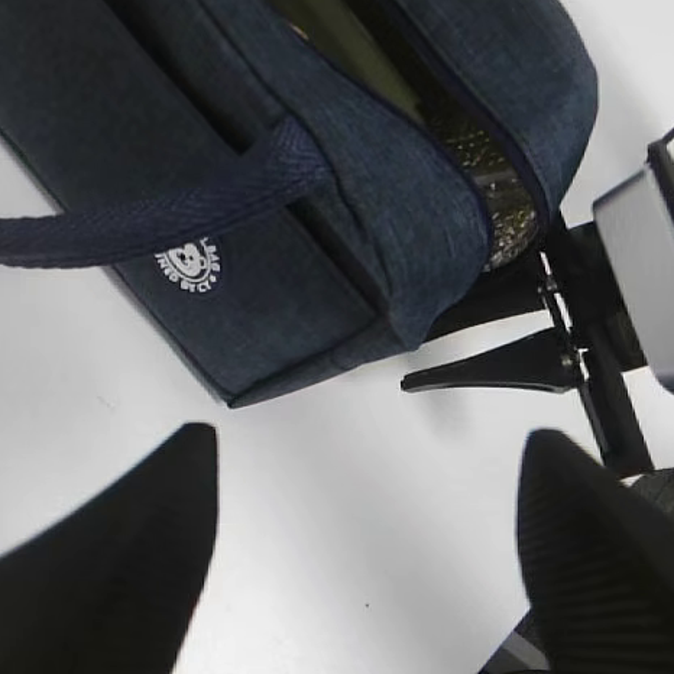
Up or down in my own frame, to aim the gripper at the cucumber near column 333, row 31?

up

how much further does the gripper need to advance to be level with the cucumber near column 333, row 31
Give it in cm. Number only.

22.6

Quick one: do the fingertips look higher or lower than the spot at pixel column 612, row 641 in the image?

higher

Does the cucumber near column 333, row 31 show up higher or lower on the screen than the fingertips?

higher

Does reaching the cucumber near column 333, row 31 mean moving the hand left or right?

left

